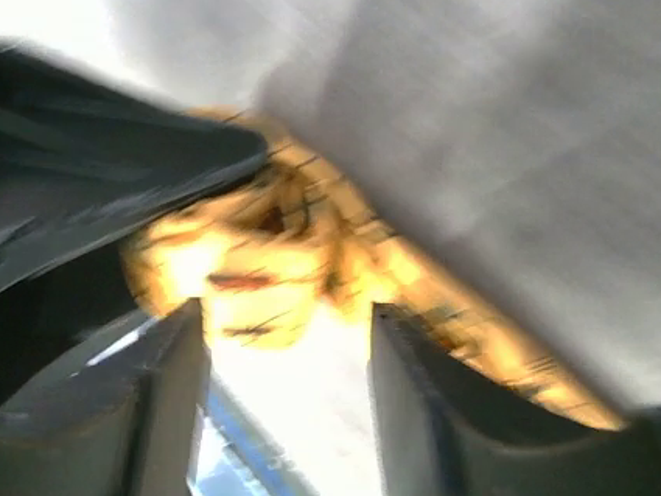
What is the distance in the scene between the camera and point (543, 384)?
5.59 inches

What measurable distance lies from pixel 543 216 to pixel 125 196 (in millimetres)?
99

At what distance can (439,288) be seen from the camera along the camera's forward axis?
0.505ft

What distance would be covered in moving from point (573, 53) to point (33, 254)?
0.397ft

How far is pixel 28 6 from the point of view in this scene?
0.291m

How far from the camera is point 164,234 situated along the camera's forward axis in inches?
6.31

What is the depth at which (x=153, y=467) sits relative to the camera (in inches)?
3.70

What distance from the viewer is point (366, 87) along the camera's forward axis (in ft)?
0.473

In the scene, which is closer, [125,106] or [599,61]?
[599,61]

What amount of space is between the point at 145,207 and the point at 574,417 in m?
0.113

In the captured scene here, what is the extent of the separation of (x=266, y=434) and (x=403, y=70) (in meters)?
0.289

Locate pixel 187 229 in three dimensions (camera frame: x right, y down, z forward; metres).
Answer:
(-0.037, -0.005, 0.157)

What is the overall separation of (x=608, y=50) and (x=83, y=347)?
0.154 metres

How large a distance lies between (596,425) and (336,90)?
0.099m

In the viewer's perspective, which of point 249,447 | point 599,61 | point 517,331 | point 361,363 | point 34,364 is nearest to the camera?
point 599,61

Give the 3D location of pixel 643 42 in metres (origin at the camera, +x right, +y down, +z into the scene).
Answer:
(0.047, -0.031, 0.094)

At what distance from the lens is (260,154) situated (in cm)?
16.3

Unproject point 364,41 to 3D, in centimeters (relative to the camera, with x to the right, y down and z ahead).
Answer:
(0.8, -4.6, 13.6)

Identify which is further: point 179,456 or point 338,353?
point 338,353

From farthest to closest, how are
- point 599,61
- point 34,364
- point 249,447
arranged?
1. point 249,447
2. point 34,364
3. point 599,61

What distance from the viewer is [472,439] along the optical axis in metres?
0.066

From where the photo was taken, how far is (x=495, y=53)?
0.114 m
